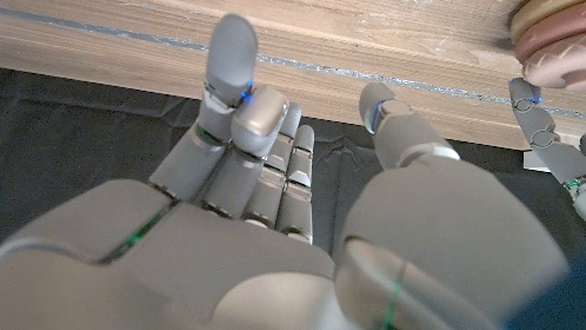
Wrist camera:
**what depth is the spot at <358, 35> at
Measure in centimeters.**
27.8 cm.

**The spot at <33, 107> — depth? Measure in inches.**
20.3 in.

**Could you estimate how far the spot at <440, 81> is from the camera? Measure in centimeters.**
36.9 cm.

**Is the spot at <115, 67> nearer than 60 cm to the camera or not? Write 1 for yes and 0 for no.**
1

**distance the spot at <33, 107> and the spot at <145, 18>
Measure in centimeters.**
44.5 cm.

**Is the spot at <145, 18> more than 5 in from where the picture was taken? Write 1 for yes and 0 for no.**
1

